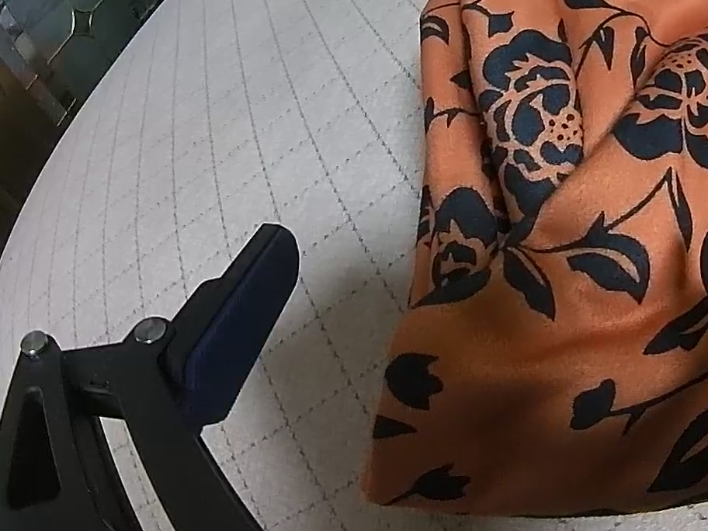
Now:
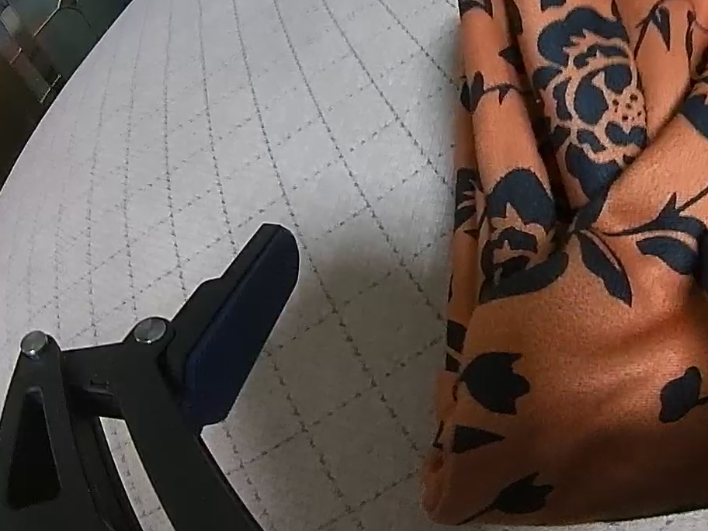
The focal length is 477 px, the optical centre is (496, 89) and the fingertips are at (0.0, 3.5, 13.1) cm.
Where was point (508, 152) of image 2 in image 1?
[453, 172]
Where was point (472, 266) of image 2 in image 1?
[425, 276]
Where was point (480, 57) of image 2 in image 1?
[433, 83]
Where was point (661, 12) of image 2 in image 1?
[605, 31]
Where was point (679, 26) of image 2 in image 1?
[625, 44]
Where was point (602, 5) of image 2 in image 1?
[548, 28]
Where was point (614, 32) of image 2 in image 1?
[556, 54]
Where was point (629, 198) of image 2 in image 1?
[558, 217]
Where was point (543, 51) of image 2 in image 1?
[487, 76]
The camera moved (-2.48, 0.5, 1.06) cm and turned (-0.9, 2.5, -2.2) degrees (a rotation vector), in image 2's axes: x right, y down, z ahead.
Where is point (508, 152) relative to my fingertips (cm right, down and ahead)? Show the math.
Same point in image 1: (453, 172)
Lens distortion: small
Corrected for the turn = (453, 172) rotated by (0.9, -2.5, 2.2) degrees = (429, 163)
Parallax in x = 429 - 508 = -79 px
Pixels from centre = 429 - 496 = -67 px
Depth = (focal length × move right - pixels from centre × move ahead) / parallax = (477 × (-2.48) - (-67) × 1.06) / (-79) = (-1182.96 - (-71.02)) / (-79) = -1111.94 / (-79) = 14.1 cm
Right of the camera = (x - centre x) × depth / focal length = (508 - 496) × 14.1 / 477 = 0.4 cm
Down from the camera = (y - centre y) × depth / focal length = (152 - 89) × 14.1 / 477 = 1.9 cm
Offset = (right, down, depth) - fingertips = (0.4, 1.9, 14.1) - (0.0, 3.5, 13.1) = (0.4, -1.6, 1.0) cm
If I closed now, would that point be between the fingertips? maybe
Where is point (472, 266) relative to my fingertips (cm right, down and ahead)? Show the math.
Same point in image 1: (425, 276)
Lens distortion: small
Corrected for the turn = (425, 276) rotated by (0.9, -2.5, 2.2) degrees = (397, 266)
Parallax in x = 397 - 472 = -75 px
Pixels from centre = 397 - 496 = -99 px
Depth = (focal length × move right - pixels from centre × move ahead) / parallax = (477 × (-2.48) - (-99) × 1.06) / (-75) = (-1182.96 - (-104.94)) / (-75) = -1078.02 / (-75) = 14.4 cm
Right of the camera ≈ -0.8 cm
Down from the camera ≈ 5.6 cm
Offset = (right, down, depth) - fingertips = (-0.8, 5.6, 14.4) - (0.0, 3.5, 13.1) = (-0.8, 2.1, 1.3) cm
If I closed now, would that point be between the fingertips? no
